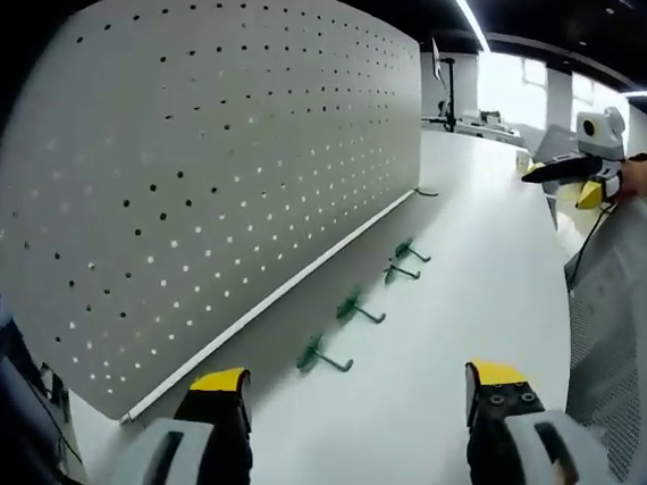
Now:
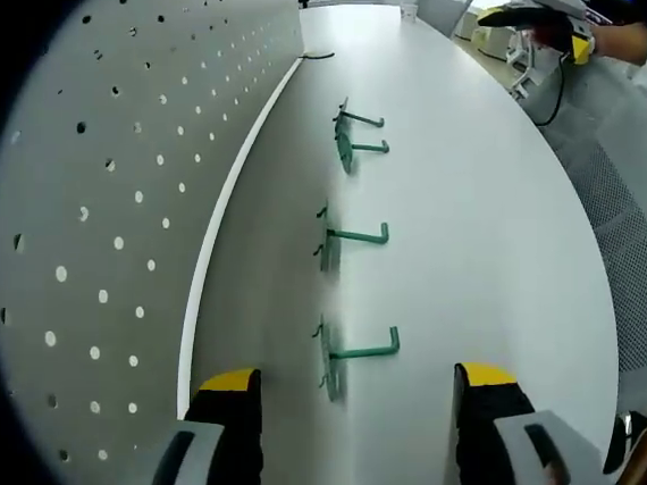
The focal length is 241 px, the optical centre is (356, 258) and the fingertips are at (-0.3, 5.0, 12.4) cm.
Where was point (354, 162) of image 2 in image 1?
[393, 278]
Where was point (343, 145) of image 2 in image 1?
[389, 265]
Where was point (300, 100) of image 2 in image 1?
[387, 228]
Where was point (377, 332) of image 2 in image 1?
[343, 357]
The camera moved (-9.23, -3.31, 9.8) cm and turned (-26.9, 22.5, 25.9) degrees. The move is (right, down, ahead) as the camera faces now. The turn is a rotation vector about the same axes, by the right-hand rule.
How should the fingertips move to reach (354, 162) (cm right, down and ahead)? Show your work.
Same point in image 1: (393, 278)
Lens distortion: small
Without the rotation = (393, 278) rotated by (26.9, -22.5, -25.9) degrees = (275, 164)
Disparity in x = 275 - 354 = -79 px
Pixels from centre = 275 - 356 = -81 px
Depth = (focal length × move right - pixels from centre × move ahead) / disparity = (241 × (-9.23) - (-81) × 9.8) / (-79) = (-2224.43 - (-793.8)) / (-79) = -1430.63 / (-79) = 18.1 cm
Right of the camera ≈ -0.1 cm
Down from the camera ≈ -7.6 cm
From the fingertips = (right, down, depth) - fingertips = (-0.1, -7.6, 18.1) - (-0.3, 5.0, 12.4) = (0.2, -12.6, 5.7) cm
Between the fingers? no
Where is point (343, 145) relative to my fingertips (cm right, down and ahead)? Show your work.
Same point in image 1: (389, 265)
Lens distortion: small
Without the rotation = (389, 265) rotated by (26.9, -22.5, -25.9) degrees = (264, 151)
Disparity in x = 264 - 343 = -79 px
Pixels from centre = 264 - 356 = -92 px
Depth = (focal length × move right - pixels from centre × move ahead) / disparity = (241 × (-9.23) - (-92) × 9.8) / (-79) = (-2224.43 - (-901.6)) / (-79) = -1322.83 / (-79) = 16.7 cm
Right of the camera ≈ -1.0 cm
Down from the camera ≈ -8.4 cm
From the fingertips = (right, down, depth) - fingertips = (-1.0, -8.4, 16.7) - (-0.3, 5.0, 12.4) = (-0.7, -13.4, 4.3) cm
Between the fingers? no
